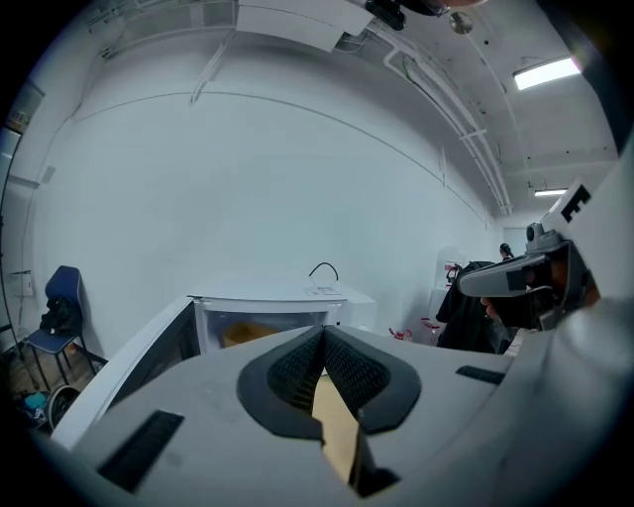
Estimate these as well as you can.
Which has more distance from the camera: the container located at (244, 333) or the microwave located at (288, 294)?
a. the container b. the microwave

a

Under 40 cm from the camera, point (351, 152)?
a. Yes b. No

b

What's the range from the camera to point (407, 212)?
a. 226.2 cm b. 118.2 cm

b

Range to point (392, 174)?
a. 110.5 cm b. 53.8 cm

a

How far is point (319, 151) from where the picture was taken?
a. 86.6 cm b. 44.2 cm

a

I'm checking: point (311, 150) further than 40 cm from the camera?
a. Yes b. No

a

